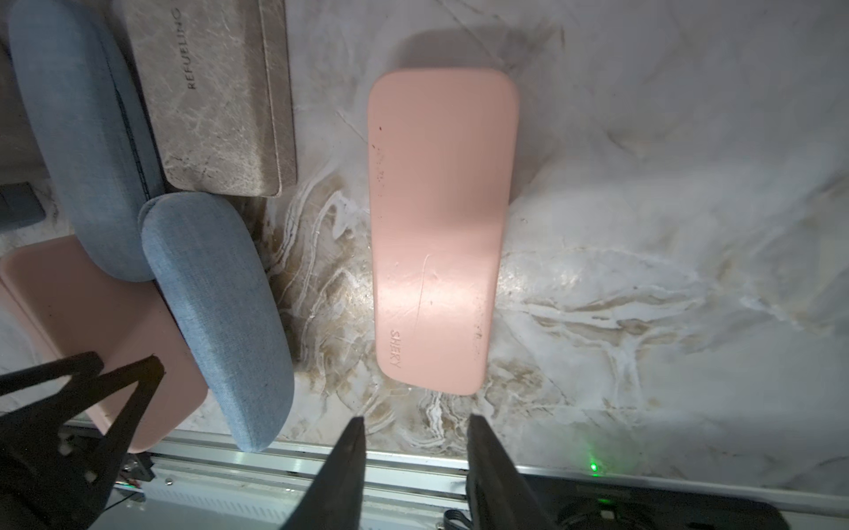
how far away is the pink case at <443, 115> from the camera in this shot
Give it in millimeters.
130 millimeters
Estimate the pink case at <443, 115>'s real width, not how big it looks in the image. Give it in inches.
2.6 inches
